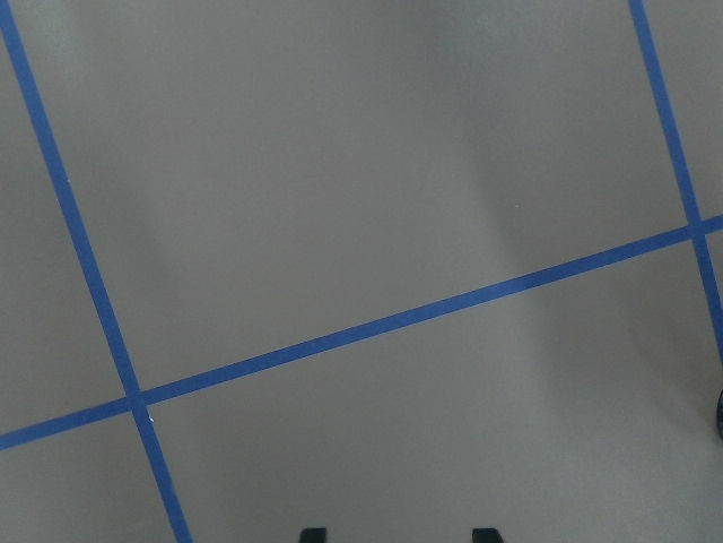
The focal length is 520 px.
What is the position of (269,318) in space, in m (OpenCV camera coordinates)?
(-0.062, 0.030, 0.353)

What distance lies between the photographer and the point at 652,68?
1.169 feet

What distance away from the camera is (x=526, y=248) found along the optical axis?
0.360 metres

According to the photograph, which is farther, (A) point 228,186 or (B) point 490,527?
(B) point 490,527

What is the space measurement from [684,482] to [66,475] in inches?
17.07

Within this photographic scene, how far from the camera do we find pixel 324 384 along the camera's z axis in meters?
0.358

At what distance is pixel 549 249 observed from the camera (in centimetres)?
36.1

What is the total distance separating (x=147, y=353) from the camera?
349 mm

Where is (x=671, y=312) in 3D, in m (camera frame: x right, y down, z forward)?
(0.219, 0.028, 0.369)

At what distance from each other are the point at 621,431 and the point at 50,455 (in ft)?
1.294

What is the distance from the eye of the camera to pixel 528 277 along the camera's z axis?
1.186ft

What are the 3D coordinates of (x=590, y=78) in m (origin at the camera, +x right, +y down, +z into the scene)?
(0.155, -0.132, 0.354)

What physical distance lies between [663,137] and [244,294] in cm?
30.6

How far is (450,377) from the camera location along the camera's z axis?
36.3 cm

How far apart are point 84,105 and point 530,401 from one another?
0.357 m

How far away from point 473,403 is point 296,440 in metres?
0.125

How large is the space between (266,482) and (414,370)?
0.418 feet

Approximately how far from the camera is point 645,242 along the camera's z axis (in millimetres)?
364

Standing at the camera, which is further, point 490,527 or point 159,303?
point 490,527

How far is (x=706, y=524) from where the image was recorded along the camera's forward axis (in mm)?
381

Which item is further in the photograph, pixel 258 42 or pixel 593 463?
pixel 593 463
